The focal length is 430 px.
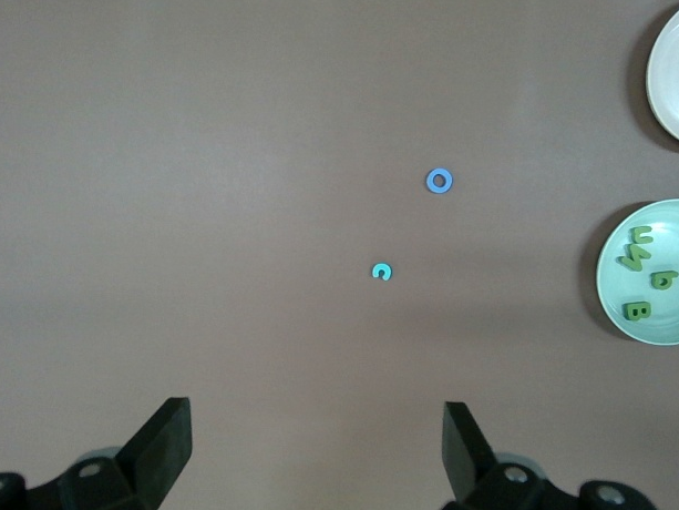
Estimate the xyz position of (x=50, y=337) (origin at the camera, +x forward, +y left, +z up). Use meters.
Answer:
(0.620, 0.419, -0.120)

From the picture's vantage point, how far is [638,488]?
0.626 meters

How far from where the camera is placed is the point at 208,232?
59.7 centimetres

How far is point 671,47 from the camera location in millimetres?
551

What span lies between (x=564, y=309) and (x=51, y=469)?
0.793 metres

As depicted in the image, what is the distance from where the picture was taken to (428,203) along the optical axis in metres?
0.586

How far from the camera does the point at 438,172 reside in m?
0.578

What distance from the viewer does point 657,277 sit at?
57.8 centimetres

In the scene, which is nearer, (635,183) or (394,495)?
(635,183)

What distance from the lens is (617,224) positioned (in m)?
0.583

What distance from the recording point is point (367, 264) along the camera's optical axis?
598mm

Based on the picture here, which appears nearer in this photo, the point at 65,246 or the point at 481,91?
the point at 481,91

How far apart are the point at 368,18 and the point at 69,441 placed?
2.429 ft

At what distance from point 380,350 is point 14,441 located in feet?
1.848

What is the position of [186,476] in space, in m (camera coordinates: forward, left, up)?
(0.641, 0.230, -0.333)

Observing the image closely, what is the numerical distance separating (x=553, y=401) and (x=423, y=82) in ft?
1.598

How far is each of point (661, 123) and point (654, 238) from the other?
15.2 cm

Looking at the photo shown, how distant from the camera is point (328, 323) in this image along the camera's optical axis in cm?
60.9

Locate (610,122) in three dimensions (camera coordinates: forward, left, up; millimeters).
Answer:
(569, -364, 178)

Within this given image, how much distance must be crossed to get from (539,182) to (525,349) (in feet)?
0.774
